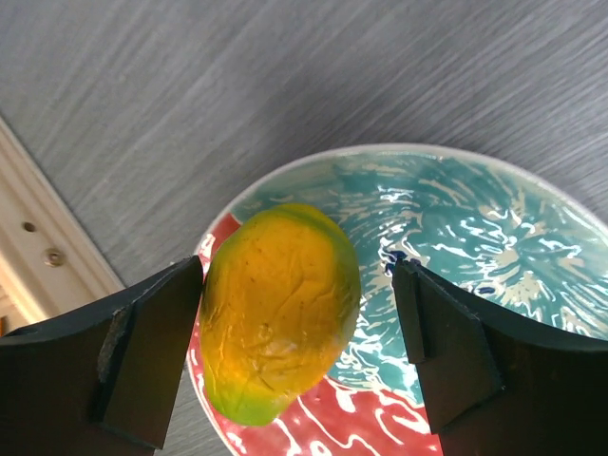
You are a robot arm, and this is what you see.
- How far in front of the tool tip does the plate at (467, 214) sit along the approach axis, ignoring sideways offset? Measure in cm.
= 1.4
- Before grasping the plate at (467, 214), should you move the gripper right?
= yes
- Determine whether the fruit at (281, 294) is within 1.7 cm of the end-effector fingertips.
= no
